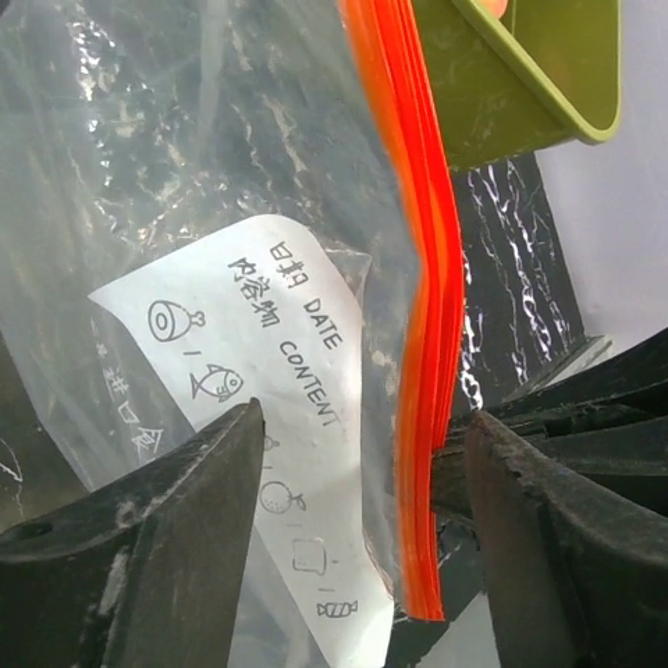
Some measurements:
Q: Is the olive-green basket at pixel (525, 70) on the left or right of the gripper as seen in the photo?
Options: right | left
A: right
Q: What forward distance along the tool axis separates the fingertips from the olive-green basket at pixel (525, 70)?
Options: 57.4 cm | 30.2 cm | 15.9 cm
A: 30.2 cm
